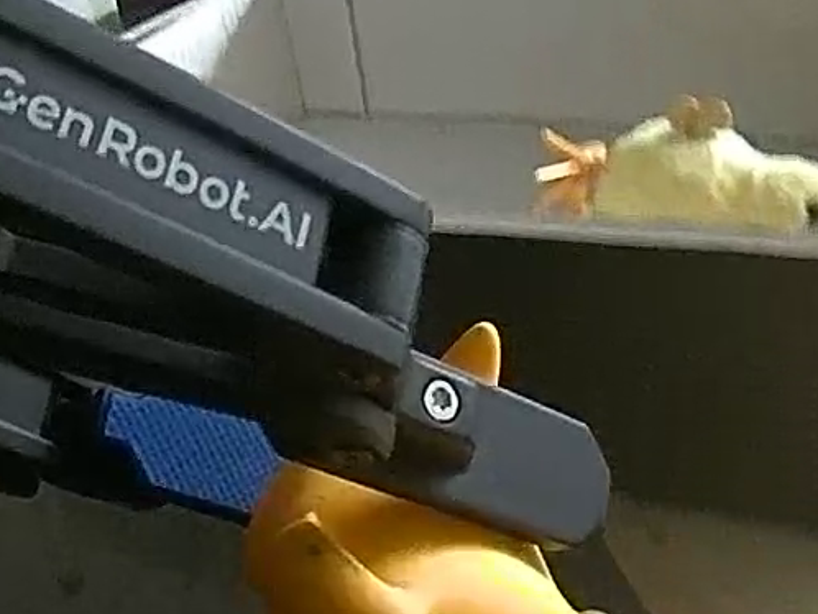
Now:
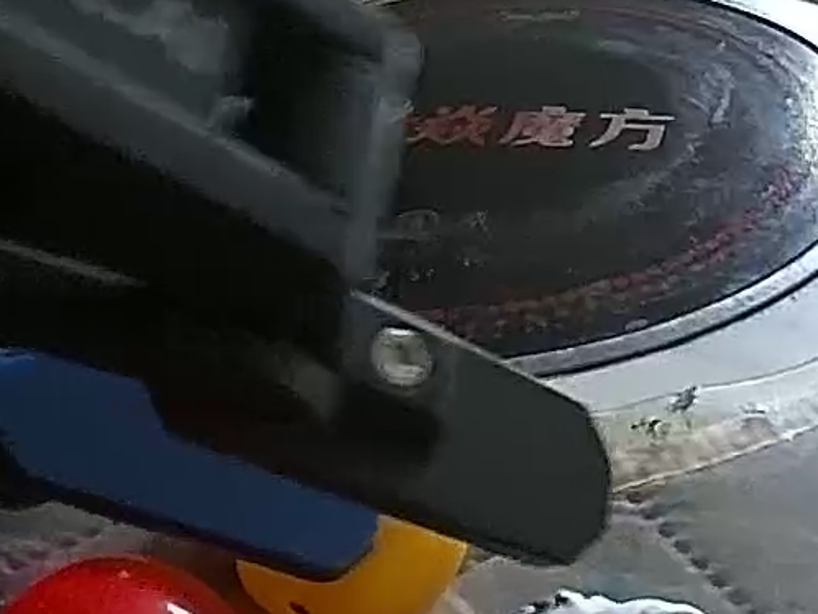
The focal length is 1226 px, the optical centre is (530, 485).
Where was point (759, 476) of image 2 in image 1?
out of view
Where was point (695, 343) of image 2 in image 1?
out of view
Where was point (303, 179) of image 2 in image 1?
on the gripper
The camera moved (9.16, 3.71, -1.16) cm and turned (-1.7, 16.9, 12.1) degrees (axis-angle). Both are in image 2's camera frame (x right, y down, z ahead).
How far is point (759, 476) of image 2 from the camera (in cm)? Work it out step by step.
Same point in image 1: out of view, so can't triangulate
Depth: about 21.9 cm
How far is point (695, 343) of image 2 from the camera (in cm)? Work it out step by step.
Same point in image 1: out of view, so can't triangulate
Depth: about 25.4 cm
